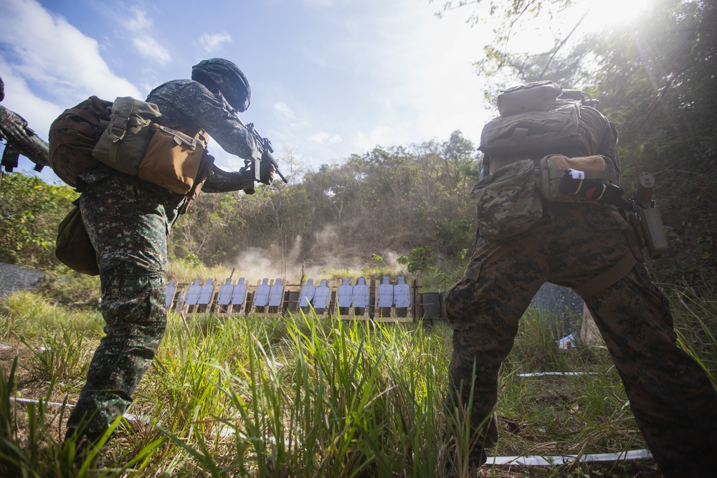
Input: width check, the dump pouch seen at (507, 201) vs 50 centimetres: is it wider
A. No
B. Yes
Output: A
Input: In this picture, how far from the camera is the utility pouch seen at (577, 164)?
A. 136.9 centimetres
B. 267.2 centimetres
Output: A
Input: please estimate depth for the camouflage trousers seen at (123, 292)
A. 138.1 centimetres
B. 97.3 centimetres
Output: A
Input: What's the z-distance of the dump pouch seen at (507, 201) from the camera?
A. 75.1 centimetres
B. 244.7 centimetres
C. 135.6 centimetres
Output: C
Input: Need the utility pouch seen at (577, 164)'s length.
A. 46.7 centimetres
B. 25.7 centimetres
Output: B
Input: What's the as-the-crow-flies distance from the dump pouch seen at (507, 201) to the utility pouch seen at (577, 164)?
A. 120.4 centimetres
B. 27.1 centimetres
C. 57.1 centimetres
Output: B
